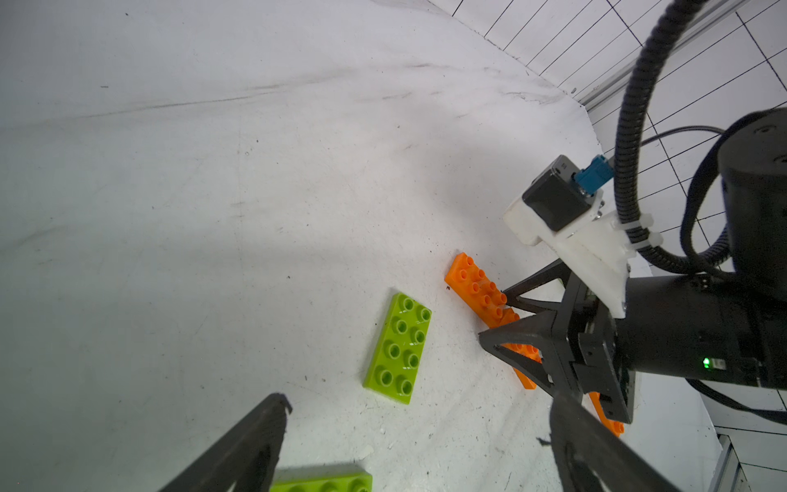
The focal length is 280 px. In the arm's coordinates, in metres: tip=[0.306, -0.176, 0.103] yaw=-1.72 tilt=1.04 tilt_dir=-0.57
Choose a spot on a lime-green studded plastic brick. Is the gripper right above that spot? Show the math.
Lime-green studded plastic brick: at (392, 373)
Where the gripper would land: (321, 395)
Offset right in the picture: about 0.040 m
Offset up in the picture: about 0.011 m
Picture right, in the arm's axes = (cos(yaw), sin(yaw)) = (cos(-1.72), sin(-1.72)) = (-0.149, -0.989)
Picture up, in the arm's axes = (-sin(yaw), cos(yaw)) = (0.989, -0.149)
Move = offset right * picture right + offset up * picture up = 0.040 * (-0.149, -0.989) + 0.011 * (0.989, -0.149) = (0.005, -0.041) m
Goal = tip + move = (0.306, -0.176) + (0.005, -0.041) = (0.311, -0.217) m
Distance to move = sqrt(0.005^2 + (-0.041)^2) = 0.041 m
Lined up (within 0.02 m)? 0.041 >= 0.02, so no
